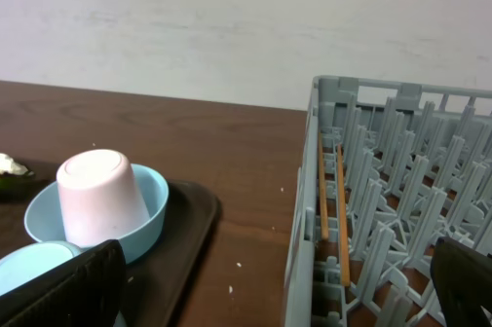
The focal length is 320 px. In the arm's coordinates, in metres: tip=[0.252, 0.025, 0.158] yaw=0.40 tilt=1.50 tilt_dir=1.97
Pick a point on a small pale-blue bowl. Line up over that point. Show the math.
Small pale-blue bowl: pixel (43, 214)
Spot straight below the gripper: below the image
Offset right in the image ≈ -0.200 m
Offset up in the image ≈ 0.148 m
Image right, in the arm's axes = (cos(yaw), sin(yaw)) = (cos(0.40), sin(0.40)) = (0.921, 0.389)
Image up, in the arm's axes = (-sin(yaw), cos(yaw)) = (-0.389, 0.921)
Move = offset right × image right + offset up × image up = -0.200 × (0.921, 0.389) + 0.148 × (-0.389, 0.921) = (-0.242, 0.059) m
New position = tip + move = (0.252, 0.025) + (-0.242, 0.059) = (0.010, 0.084) m
Length of the move = √((-0.242)² + 0.059²) = 0.249 m
Already lined up (within 0.02 m)? 0.249 ≥ 0.02, so no
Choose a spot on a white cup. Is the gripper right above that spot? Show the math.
White cup: pixel (101, 200)
Spot straight below the gripper: below the image
Offset right in the image ≈ -0.134 m
Offset up in the image ≈ 0.133 m
Image right, in the arm's axes = (cos(yaw), sin(yaw)) = (cos(0.40), sin(0.40)) = (0.921, 0.389)
Image up, in the arm's axes = (-sin(yaw), cos(yaw)) = (-0.389, 0.921)
Move = offset right × image right + offset up × image up = -0.134 × (0.921, 0.389) + 0.133 × (-0.389, 0.921) = (-0.175, 0.070) m
New position = tip + move = (0.252, 0.025) + (-0.175, 0.070) = (0.077, 0.095) m
Length of the move = √((-0.175)² + 0.070²) = 0.188 m
Lined up (within 0.02 m)? 0.188 ≥ 0.02, so no
